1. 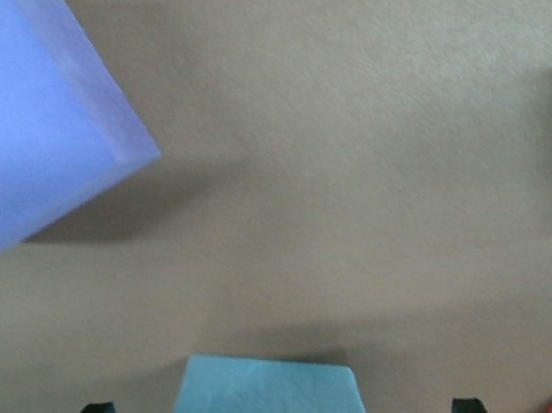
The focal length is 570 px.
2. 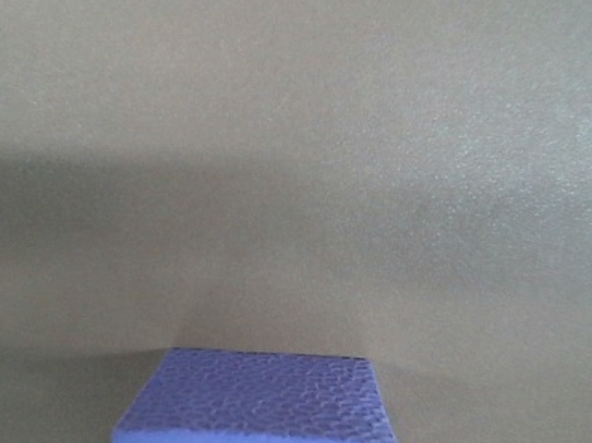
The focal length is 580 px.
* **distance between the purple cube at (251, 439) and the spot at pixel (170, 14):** 121 mm.
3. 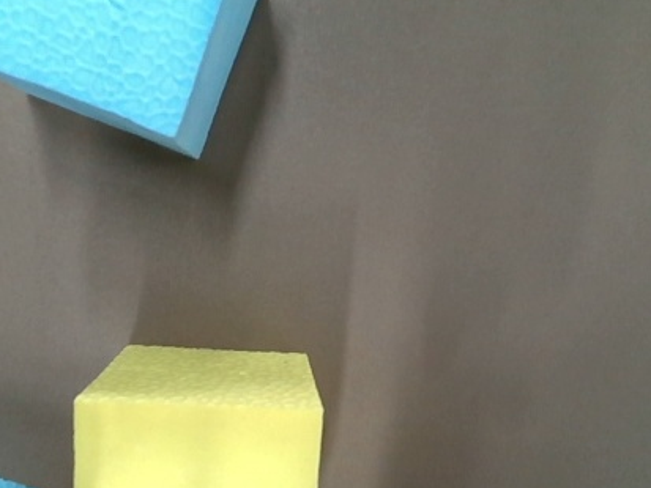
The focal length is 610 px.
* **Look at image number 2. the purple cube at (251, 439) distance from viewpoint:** 114 mm.
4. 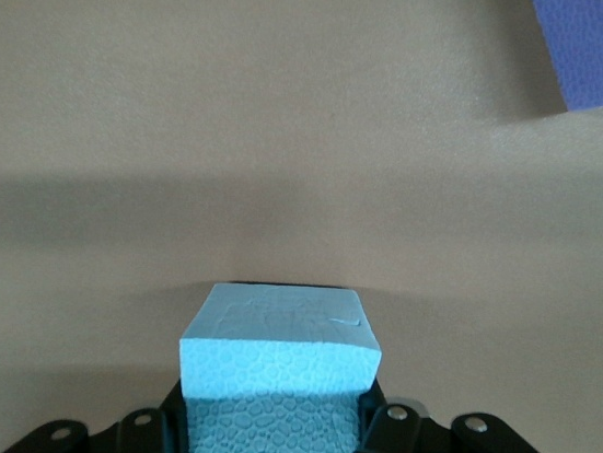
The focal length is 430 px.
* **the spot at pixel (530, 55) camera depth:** 170 mm.
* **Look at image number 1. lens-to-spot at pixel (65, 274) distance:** 202 mm.
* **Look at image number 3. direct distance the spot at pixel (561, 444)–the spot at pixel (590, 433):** 11 mm.
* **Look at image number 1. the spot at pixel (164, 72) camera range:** 193 mm.
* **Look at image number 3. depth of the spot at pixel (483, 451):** 213 mm.
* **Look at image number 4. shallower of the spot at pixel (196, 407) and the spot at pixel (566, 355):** The spot at pixel (196, 407).
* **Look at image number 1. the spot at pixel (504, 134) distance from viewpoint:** 197 mm.
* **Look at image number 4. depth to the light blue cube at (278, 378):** 128 mm.
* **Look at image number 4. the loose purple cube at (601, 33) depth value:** 140 mm.
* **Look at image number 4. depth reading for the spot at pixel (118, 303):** 190 mm.
